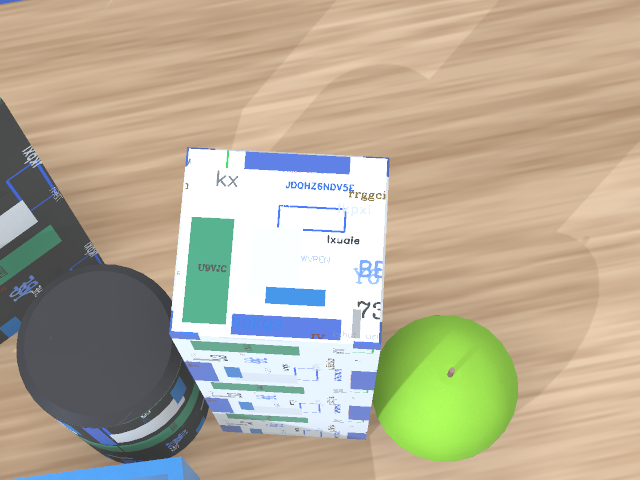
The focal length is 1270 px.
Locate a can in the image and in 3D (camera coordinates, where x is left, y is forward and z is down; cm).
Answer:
(110,364), at (8.2, 49.4, 4.8)

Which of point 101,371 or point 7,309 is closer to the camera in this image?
point 101,371

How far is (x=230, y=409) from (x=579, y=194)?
21.8 centimetres

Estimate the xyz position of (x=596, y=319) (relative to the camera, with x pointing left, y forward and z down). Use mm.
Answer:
(-135, 622, 39)

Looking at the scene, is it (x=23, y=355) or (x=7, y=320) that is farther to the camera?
(x=7, y=320)

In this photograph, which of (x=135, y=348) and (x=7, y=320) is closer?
(x=135, y=348)

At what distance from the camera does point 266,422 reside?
572 mm

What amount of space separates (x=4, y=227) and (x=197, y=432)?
0.146m

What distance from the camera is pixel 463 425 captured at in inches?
21.73

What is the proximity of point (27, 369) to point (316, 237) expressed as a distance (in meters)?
0.145

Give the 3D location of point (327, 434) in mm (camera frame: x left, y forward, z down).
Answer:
(-4, 596, 91)

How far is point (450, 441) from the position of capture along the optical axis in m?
0.555

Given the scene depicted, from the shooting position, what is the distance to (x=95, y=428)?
491 mm

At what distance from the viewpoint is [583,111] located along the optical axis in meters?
0.655

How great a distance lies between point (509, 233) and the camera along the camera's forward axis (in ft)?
2.085

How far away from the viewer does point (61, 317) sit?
50.0 centimetres

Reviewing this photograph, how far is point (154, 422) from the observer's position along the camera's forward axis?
20.33 inches

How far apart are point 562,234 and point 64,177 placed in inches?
9.98
